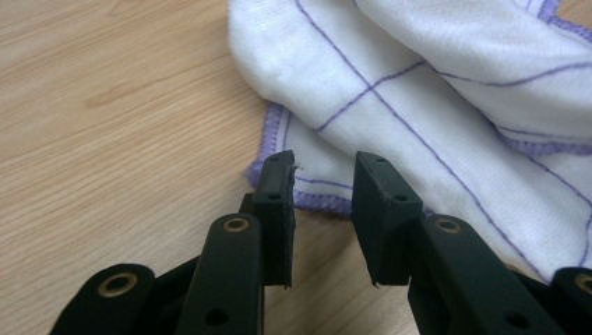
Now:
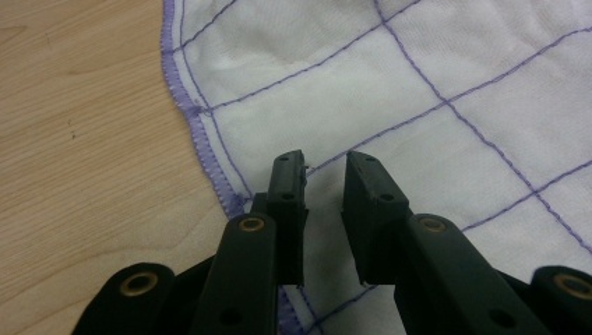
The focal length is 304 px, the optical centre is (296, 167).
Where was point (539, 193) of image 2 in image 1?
out of view
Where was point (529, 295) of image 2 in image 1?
on the gripper
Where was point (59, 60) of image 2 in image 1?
out of view
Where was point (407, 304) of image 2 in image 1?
on the gripper
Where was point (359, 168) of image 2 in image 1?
on the gripper
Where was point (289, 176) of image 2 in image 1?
on the gripper
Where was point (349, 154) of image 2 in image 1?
on the gripper
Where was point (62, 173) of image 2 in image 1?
out of view
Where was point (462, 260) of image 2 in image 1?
on the gripper
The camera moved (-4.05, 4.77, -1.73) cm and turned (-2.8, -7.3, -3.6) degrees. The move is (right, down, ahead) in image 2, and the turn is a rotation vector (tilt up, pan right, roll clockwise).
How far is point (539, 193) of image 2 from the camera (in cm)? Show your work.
Match in image 1: out of view, so can't triangulate
Depth ≈ 10.7 cm
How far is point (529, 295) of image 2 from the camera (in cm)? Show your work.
Match in image 1: it moves with the camera, so can't triangulate
Depth ≈ 5.8 cm
